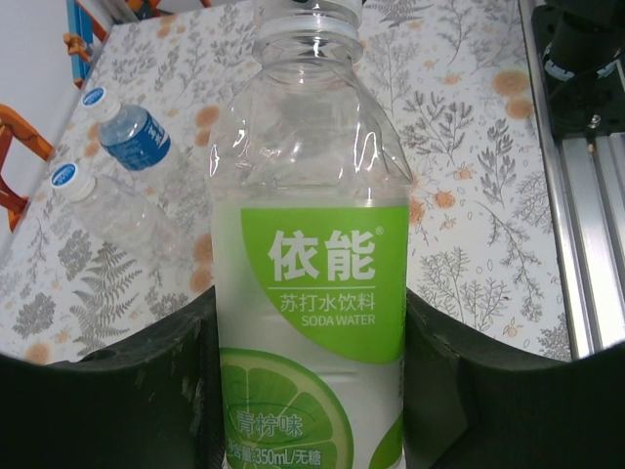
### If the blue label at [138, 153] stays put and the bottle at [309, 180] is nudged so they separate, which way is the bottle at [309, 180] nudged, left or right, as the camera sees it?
right

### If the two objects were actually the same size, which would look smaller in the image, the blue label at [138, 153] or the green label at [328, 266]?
the blue label

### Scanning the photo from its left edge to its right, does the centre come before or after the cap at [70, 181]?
after

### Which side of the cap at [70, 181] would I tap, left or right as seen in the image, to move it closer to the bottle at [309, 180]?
left

